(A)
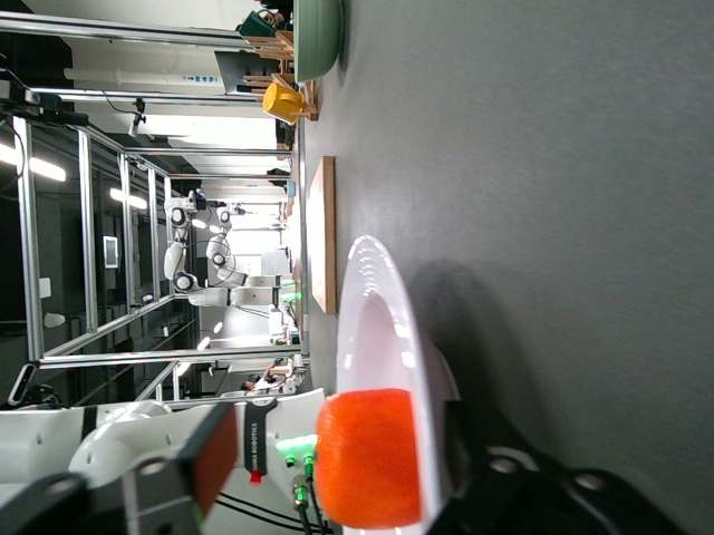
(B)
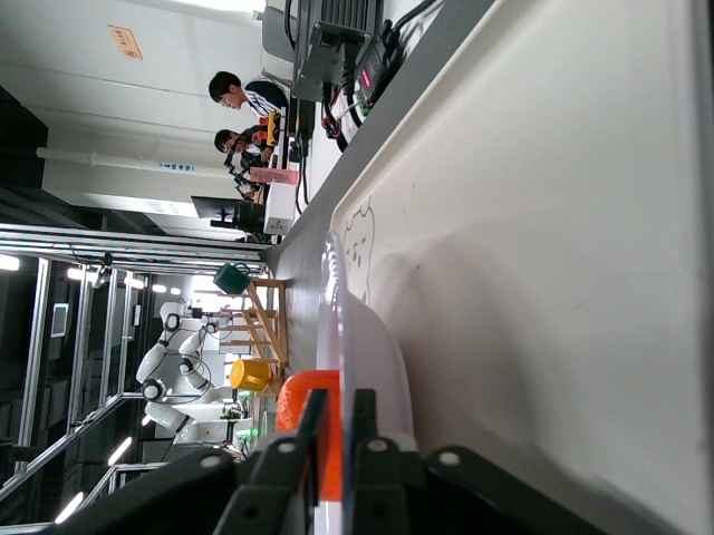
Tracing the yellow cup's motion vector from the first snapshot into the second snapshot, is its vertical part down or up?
Down
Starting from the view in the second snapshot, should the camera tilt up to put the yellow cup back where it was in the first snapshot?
No
